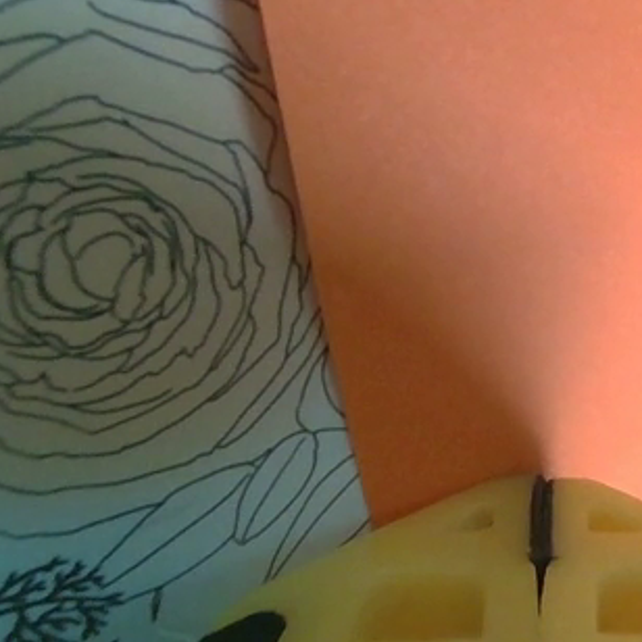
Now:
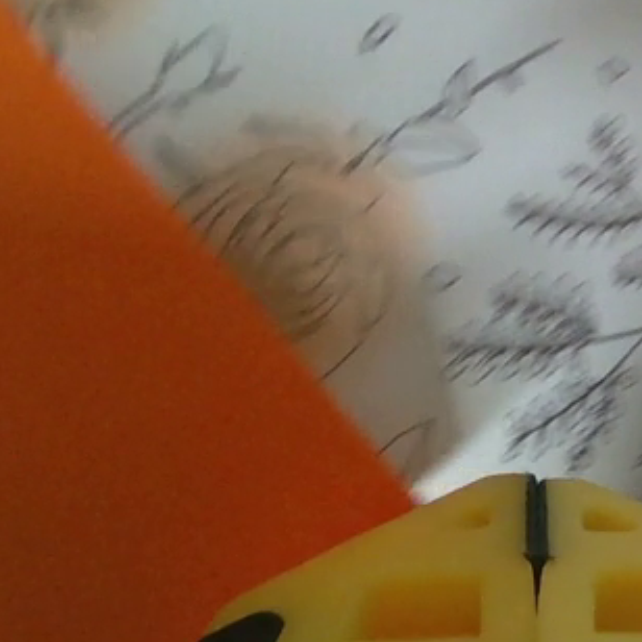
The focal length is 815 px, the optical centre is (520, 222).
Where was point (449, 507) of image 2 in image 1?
on the gripper
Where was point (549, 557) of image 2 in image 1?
on the gripper
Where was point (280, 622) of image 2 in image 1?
on the gripper
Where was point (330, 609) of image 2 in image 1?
on the gripper
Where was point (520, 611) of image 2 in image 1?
on the gripper
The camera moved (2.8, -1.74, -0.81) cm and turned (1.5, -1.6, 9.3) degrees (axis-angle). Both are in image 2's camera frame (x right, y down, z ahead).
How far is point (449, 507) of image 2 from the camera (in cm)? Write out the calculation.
Match in image 1: it moves with the camera, so can't triangulate
Depth by eye ≈ 8.2 cm
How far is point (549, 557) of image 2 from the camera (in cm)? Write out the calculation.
Match in image 1: it moves with the camera, so can't triangulate
Depth by eye ≈ 7.2 cm
